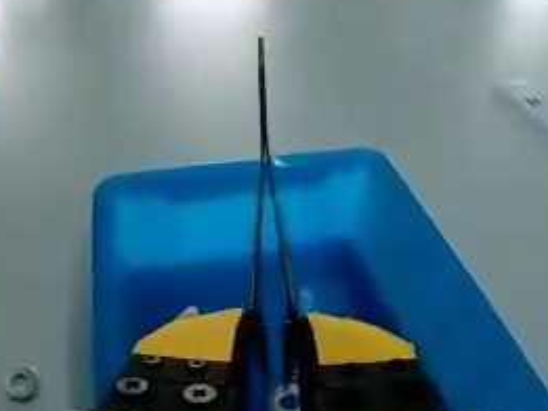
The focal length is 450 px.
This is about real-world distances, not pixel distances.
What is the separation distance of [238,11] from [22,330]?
0.405m

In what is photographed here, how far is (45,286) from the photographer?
184mm

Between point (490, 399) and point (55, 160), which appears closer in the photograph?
point (490, 399)

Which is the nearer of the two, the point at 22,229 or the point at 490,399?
the point at 490,399

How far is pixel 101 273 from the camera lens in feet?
0.444

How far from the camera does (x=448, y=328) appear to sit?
0.149 metres

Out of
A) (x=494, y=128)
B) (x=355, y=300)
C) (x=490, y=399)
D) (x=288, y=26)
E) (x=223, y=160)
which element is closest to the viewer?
(x=490, y=399)

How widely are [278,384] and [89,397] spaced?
0.237ft

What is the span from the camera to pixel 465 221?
23.6cm

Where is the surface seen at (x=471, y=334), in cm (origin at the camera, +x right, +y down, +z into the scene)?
(6.6, 4.7, 13.7)

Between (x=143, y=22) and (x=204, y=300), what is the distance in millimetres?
346

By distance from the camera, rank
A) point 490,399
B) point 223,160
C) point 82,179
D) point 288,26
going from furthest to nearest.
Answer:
point 288,26 > point 223,160 > point 82,179 > point 490,399

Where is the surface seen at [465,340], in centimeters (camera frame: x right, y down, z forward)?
(6.5, 5.0, 14.0)

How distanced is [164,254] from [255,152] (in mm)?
105

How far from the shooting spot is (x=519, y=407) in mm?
113

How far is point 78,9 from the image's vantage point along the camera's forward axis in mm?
448

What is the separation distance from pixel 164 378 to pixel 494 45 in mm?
502

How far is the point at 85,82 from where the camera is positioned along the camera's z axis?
0.322 meters

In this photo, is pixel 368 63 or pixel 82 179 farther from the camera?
pixel 368 63

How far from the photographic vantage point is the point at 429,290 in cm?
15.9

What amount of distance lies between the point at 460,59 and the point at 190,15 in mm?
293

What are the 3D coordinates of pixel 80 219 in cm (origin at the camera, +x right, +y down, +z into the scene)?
(-10.1, 1.0, 21.8)

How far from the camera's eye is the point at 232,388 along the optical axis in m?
0.078
